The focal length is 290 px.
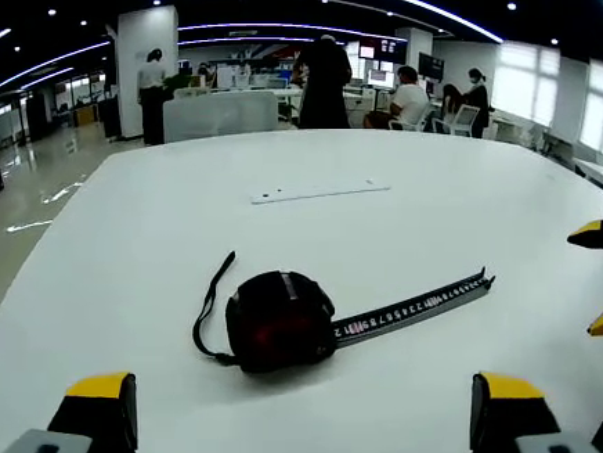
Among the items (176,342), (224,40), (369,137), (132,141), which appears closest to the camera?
(176,342)

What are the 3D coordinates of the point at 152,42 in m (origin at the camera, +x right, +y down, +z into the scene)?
(-2.679, -3.326, 3.980)

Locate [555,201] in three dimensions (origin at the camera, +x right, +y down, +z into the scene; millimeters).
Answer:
(808, -99, 673)

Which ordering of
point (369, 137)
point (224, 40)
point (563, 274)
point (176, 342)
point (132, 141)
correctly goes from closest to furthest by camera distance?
point (176, 342)
point (563, 274)
point (369, 137)
point (132, 141)
point (224, 40)

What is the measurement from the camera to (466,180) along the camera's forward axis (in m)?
0.721

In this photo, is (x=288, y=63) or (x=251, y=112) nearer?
(x=251, y=112)

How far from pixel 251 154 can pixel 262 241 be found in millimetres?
461

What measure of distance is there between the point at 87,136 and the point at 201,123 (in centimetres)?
503.3

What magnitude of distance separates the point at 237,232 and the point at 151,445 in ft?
1.058

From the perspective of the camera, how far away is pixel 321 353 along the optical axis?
0.789 feet

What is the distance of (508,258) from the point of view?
1.292ft

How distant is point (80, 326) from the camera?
0.838ft

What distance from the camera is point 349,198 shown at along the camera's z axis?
0.557 metres

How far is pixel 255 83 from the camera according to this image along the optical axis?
512.1 cm

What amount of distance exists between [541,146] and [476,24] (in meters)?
2.984

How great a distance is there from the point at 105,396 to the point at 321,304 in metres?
0.171

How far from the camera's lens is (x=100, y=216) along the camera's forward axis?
483 millimetres

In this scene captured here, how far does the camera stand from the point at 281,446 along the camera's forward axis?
6.89 inches

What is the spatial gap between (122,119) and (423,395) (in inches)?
226.94

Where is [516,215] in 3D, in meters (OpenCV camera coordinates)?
(0.498, -0.035, 0.548)

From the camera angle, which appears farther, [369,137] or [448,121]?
[448,121]

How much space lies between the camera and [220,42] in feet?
18.485

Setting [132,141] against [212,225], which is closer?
[212,225]
